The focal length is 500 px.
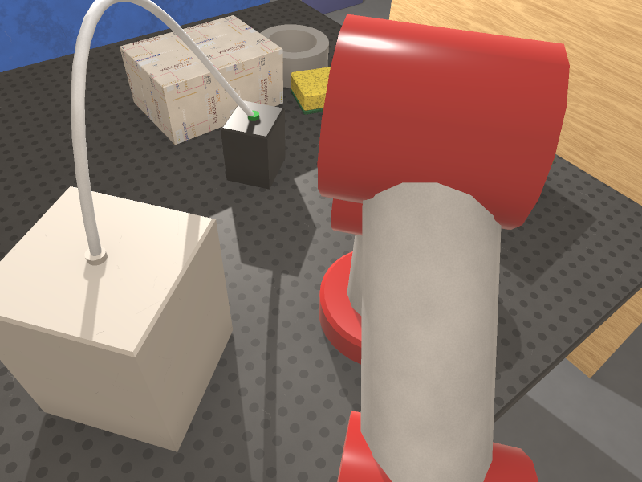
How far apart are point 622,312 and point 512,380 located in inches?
30.20

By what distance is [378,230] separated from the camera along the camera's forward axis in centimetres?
25.0

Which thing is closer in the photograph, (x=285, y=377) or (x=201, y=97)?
(x=285, y=377)

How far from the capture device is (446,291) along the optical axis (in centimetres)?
23.8

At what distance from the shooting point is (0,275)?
0.323m

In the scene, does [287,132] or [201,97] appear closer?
[201,97]

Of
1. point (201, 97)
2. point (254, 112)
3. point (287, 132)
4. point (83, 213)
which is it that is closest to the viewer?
point (83, 213)

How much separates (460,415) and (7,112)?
28.69 inches

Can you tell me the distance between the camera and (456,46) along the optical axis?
0.225 m

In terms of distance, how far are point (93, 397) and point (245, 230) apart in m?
0.256

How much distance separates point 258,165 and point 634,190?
2.427 feet

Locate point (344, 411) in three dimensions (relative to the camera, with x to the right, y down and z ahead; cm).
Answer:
(2.0, 14.6, 43.0)

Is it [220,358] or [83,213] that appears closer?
[83,213]

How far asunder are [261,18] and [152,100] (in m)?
0.378

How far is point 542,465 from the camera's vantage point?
1.073 m

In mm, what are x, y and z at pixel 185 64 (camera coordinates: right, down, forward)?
(-173, -225, 643)

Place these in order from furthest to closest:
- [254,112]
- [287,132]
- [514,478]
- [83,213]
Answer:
[287,132] → [254,112] → [83,213] → [514,478]

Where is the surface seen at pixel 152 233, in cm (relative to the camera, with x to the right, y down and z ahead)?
(-11.8, -0.5, 35.3)

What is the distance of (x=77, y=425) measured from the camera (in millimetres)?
412

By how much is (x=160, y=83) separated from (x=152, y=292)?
37.7 centimetres

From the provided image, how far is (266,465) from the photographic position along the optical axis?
0.397m

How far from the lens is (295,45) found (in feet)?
2.708

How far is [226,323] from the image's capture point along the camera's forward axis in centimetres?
45.2
